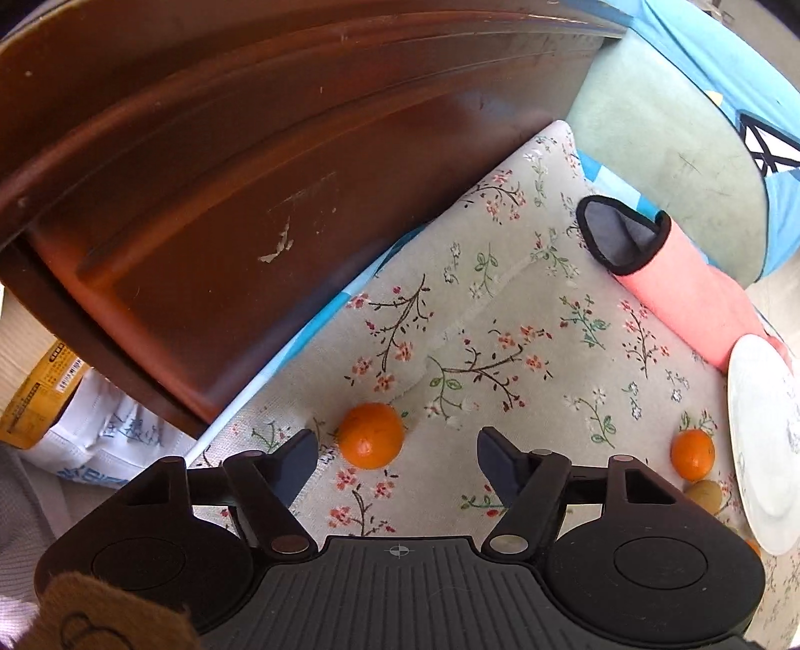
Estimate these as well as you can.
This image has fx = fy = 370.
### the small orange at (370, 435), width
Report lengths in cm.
3.1cm

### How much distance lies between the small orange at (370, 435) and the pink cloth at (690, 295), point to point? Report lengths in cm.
About 26.2cm.

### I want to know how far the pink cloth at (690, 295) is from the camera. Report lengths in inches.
It's about 8.9in away.

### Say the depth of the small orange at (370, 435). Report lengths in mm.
About 154mm.

